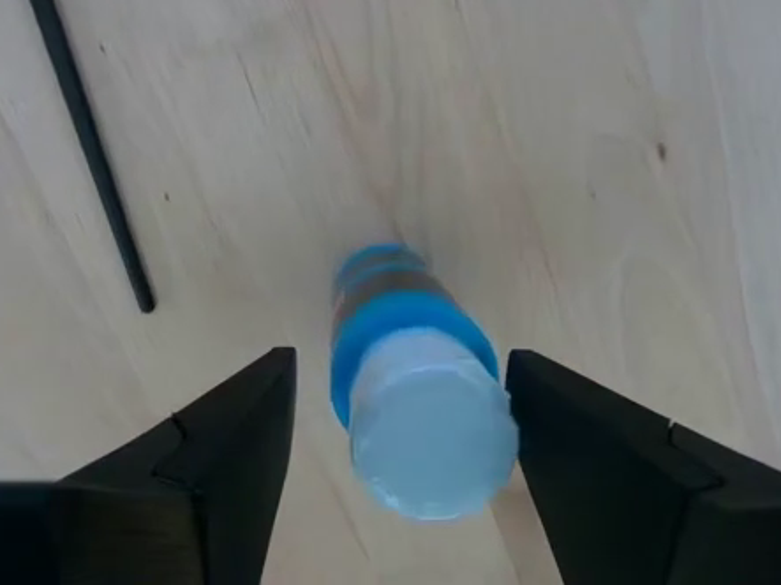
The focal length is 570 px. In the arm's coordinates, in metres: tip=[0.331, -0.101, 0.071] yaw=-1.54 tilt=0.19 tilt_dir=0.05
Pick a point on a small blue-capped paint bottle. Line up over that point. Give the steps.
Small blue-capped paint bottle: at (418, 397)
Where the gripper would land: (400, 372)
Offset right in the picture ≈ 0.001 m
Offset up in the picture ≈ 0.004 m
Picture right, in the arm's axes = (cos(yaw), sin(yaw)) = (cos(-1.54), sin(-1.54)) = (0.031, -1.000)
Picture up, in the arm's axes = (-sin(yaw), cos(yaw)) = (1.000, 0.031)
Move = offset right × picture right + offset up × picture up = 0.001 × (0.031, -1.000) + 0.004 × (1.000, 0.031) = (0.004, -0.001) m
New position = tip + move = (0.331, -0.101) + (0.004, -0.001) = (0.335, -0.102) m
Distance to move = √(0.004² + (-0.001)²) = 0.004 m
Lined up to begin with (within 0.02 m)? 0.004 < 0.02, so yes
